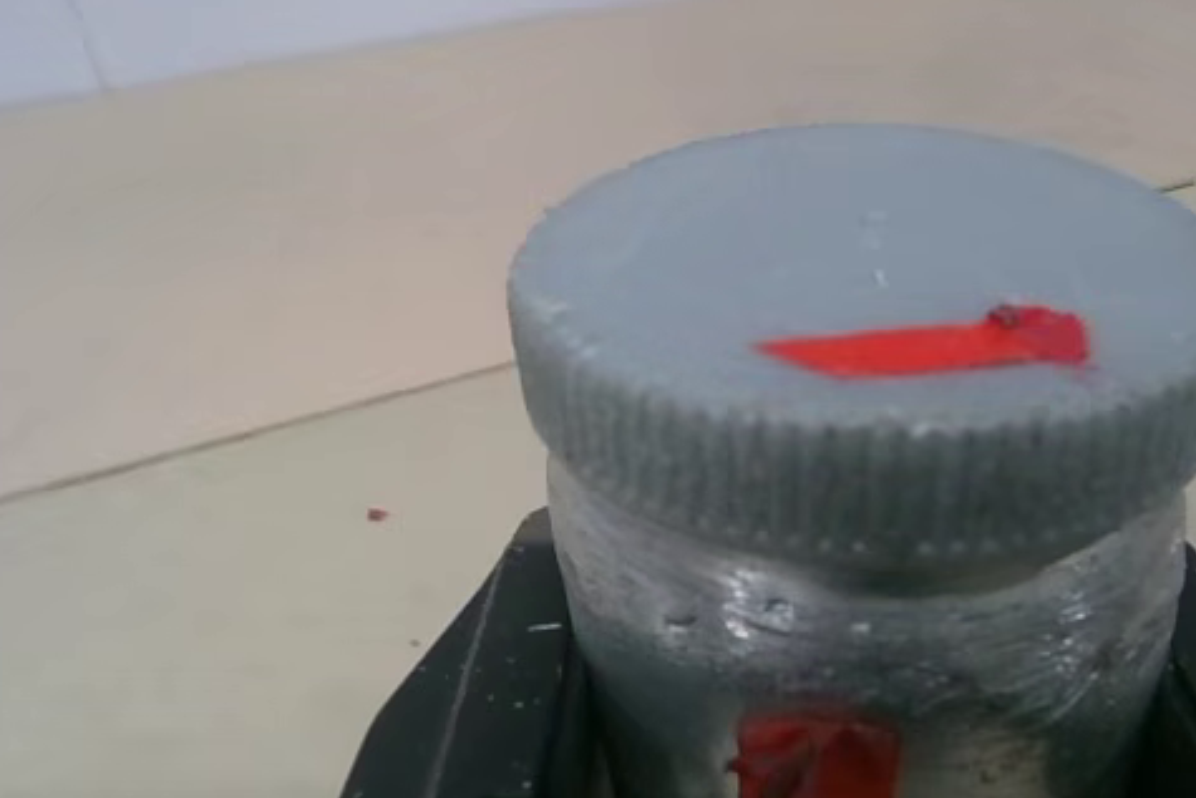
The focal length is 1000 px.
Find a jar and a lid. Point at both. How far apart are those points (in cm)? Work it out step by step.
Jar: pixel (874, 582), depth ≈ 5.5 cm
Lid: pixel (686, 293), depth ≈ 6.1 cm
Difference in the image plane ≈ 2.0 cm
Depth difference = 6.1 - 5.5 = 0.6 cm
Straight-line distance = √(difference in the image plane² + depth difference²) = √(2.0² + 0.6²) = 2.1 cm
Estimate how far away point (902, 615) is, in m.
0.056
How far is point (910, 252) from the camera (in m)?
0.064
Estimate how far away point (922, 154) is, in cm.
7.6
